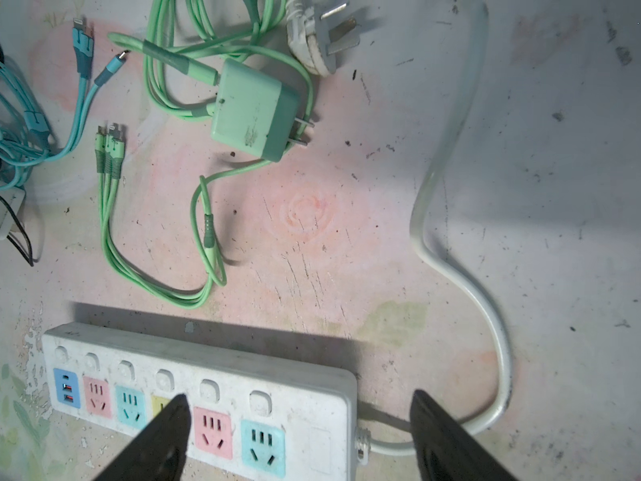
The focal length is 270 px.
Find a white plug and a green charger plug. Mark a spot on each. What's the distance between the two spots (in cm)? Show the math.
White plug: at (315, 42), depth ≈ 14.7 cm
Green charger plug: at (256, 104), depth ≈ 15.3 cm
Offset across the image ≈ 4.4 cm
Depth offset = 15.3 - 14.7 = 0.6 cm
Distance = √(offset across the image² + depth offset²) = √(4.4² + 0.6²) = 4.4 cm
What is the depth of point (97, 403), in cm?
24.7
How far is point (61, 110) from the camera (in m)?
0.26
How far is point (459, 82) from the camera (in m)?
0.15
